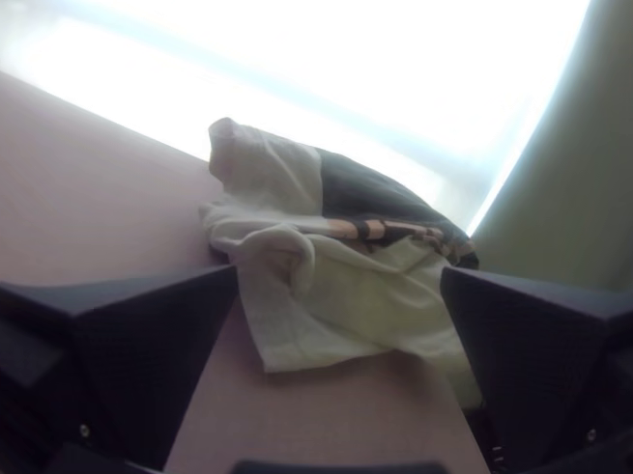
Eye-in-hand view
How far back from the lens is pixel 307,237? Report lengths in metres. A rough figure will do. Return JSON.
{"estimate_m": 0.28}
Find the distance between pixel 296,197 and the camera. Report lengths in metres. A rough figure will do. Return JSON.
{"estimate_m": 0.34}
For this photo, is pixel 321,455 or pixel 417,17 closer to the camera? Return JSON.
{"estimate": "pixel 321,455"}
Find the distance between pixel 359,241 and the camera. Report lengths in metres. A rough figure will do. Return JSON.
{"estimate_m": 0.31}
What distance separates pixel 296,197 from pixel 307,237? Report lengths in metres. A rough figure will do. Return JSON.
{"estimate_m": 0.08}
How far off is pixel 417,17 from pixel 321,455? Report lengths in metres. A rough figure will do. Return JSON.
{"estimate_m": 0.71}
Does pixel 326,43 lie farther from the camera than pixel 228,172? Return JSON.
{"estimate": true}
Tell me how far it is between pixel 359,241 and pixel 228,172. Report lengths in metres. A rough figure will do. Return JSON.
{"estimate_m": 0.16}
